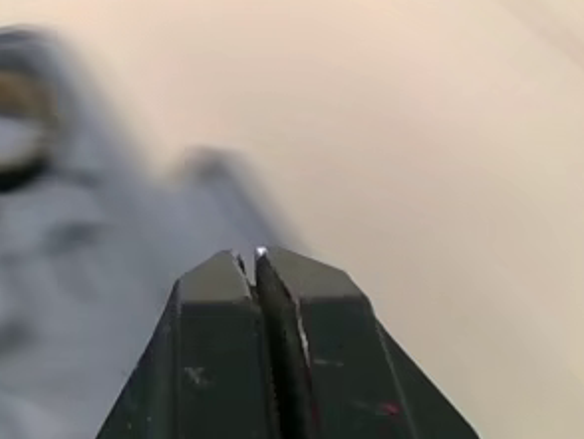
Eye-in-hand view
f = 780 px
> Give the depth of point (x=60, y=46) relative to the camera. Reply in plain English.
From where the picture was taken, point (x=60, y=46) is about 231 mm away.
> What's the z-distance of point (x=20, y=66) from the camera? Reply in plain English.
The depth of point (x=20, y=66) is 230 mm.
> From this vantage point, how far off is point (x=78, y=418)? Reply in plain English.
From where the picture was taken, point (x=78, y=418) is about 168 mm away.
